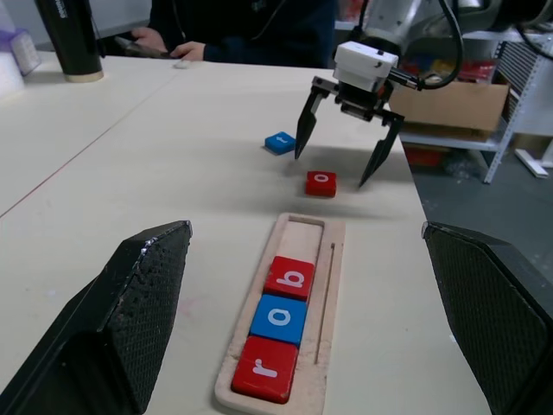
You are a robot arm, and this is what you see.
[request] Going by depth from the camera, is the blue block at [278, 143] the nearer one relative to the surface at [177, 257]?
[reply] no
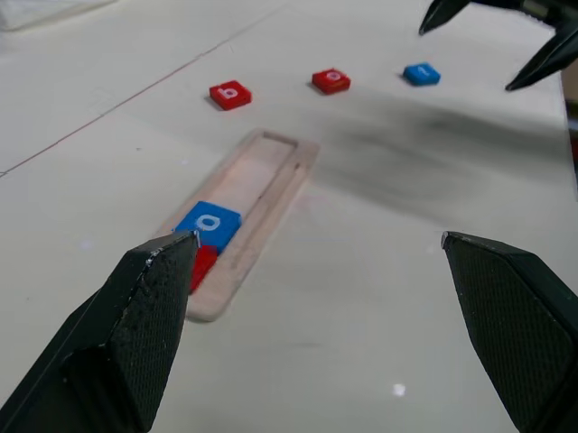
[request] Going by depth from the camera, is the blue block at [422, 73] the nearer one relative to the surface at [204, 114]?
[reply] no
